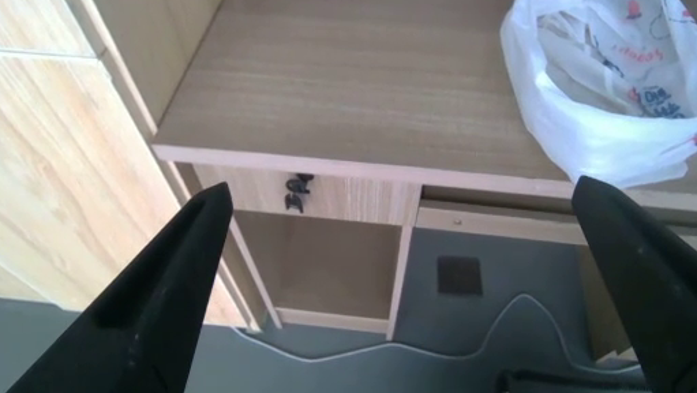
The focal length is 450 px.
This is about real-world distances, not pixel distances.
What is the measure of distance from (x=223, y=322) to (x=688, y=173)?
0.878 m

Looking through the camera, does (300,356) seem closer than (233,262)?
No

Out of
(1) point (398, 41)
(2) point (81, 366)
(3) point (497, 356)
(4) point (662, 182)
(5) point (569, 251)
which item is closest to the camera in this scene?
(2) point (81, 366)

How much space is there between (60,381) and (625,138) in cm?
44.4

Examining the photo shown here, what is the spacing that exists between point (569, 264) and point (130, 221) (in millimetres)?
1053

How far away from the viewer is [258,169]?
0.538 m

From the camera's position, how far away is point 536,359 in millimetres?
1032

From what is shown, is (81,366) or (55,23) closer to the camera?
(81,366)

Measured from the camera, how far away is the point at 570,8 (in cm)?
61.7

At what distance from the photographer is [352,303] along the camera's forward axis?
3.269ft

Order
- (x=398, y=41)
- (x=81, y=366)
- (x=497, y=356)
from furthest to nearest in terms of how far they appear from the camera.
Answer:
(x=497, y=356) > (x=398, y=41) > (x=81, y=366)

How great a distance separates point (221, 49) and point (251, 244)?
0.321 m

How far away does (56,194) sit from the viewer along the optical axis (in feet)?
2.095

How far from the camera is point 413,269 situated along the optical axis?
117.7 cm

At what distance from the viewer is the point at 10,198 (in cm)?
66.4

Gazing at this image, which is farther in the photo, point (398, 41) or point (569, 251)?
point (569, 251)

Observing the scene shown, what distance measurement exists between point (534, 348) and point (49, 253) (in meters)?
1.032

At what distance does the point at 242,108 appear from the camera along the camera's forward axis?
0.542 m

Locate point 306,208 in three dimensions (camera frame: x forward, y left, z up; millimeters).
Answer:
(595, 55, -17)

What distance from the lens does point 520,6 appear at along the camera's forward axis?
50.7cm

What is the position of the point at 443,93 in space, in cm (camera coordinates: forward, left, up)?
(55.6, -11.7, 12.5)

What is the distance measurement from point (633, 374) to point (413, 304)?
523mm

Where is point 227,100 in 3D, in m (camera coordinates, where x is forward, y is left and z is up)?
(0.550, 0.145, 0.114)
